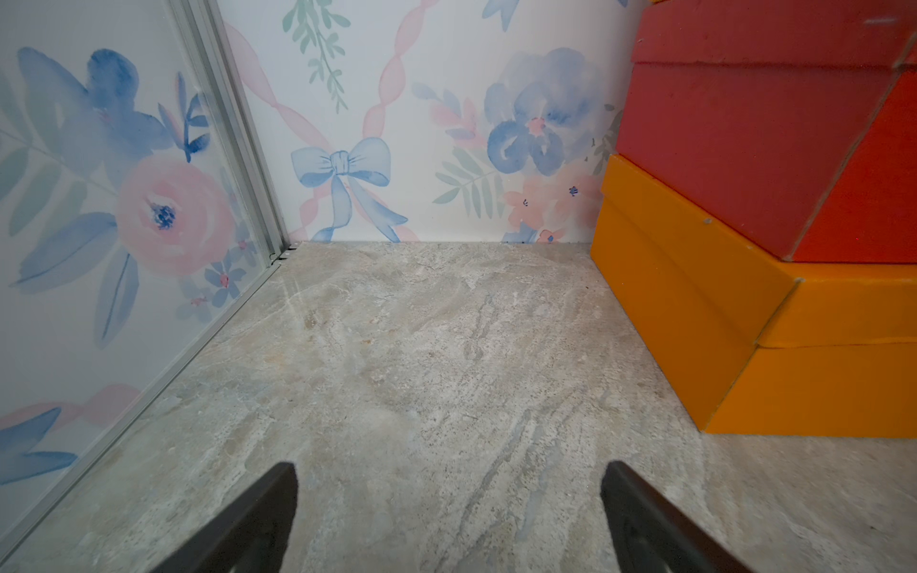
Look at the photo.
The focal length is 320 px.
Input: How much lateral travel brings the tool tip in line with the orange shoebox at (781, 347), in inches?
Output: 7.0in to the right
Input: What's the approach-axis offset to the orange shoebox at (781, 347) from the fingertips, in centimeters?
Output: 8.0cm
